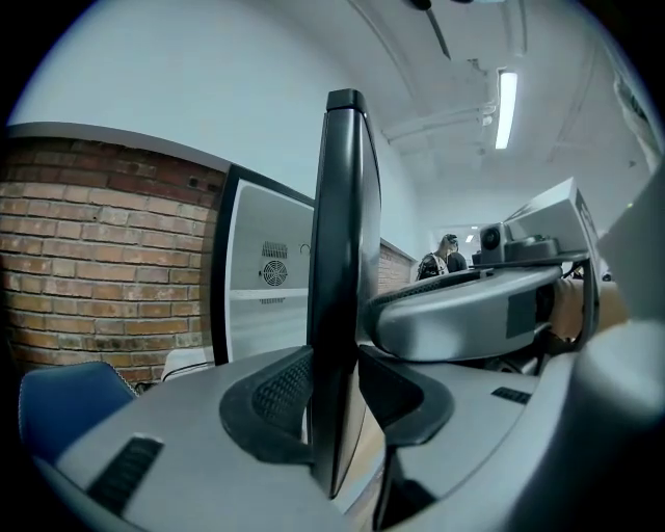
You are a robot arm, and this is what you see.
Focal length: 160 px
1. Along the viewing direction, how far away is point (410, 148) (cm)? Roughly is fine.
roughly 193 centimeters
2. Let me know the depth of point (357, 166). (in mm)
roughly 108 millimeters
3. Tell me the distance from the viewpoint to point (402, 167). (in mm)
roughly 2062 millimeters
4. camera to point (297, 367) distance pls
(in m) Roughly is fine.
roughly 0.08 meters
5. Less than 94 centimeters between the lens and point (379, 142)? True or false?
false
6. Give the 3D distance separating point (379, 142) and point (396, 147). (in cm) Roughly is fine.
roughly 71 centimeters
